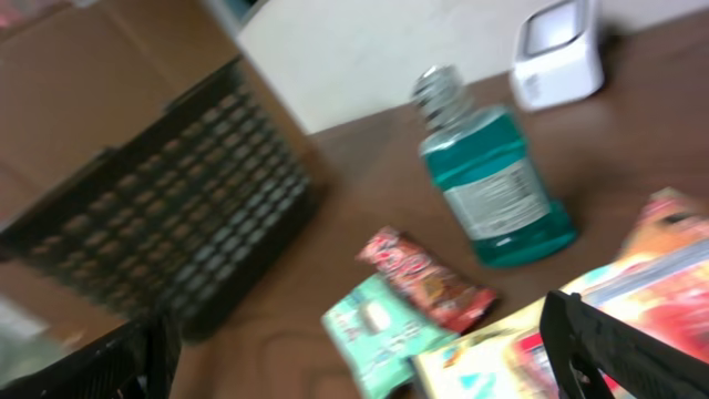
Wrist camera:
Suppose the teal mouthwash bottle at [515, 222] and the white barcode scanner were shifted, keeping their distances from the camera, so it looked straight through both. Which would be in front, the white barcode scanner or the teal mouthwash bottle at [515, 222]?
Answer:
The teal mouthwash bottle.
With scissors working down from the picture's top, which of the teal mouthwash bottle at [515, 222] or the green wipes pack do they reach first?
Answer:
The teal mouthwash bottle.
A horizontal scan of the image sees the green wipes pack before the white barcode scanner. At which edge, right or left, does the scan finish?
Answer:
Right.
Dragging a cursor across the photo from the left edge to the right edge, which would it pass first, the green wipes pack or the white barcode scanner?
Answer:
The green wipes pack.
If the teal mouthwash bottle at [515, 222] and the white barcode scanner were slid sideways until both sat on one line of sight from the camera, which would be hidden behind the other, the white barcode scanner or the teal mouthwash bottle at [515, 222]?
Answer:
The white barcode scanner.
